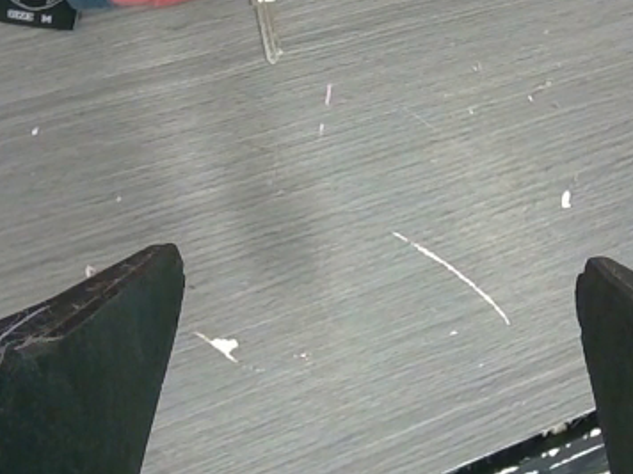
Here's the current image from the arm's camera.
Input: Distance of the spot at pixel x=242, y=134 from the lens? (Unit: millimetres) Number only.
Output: 328
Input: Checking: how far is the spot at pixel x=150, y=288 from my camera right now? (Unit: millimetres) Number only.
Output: 134
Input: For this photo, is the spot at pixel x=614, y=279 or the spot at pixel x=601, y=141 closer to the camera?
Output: spot at pixel x=614, y=279
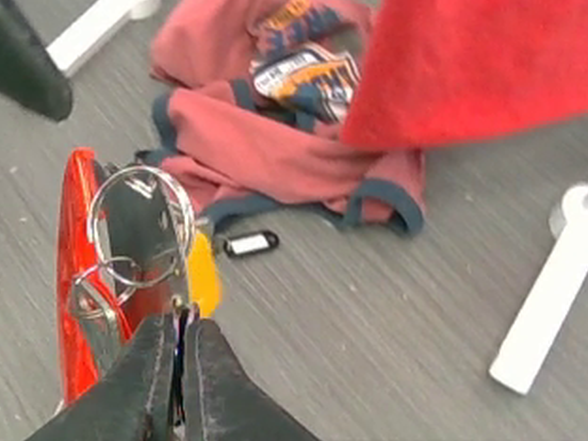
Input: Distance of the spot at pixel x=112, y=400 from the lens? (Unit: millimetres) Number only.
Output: 94
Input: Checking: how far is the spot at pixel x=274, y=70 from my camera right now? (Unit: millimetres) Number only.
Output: 663
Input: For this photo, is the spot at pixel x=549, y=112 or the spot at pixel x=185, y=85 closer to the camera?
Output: spot at pixel x=549, y=112
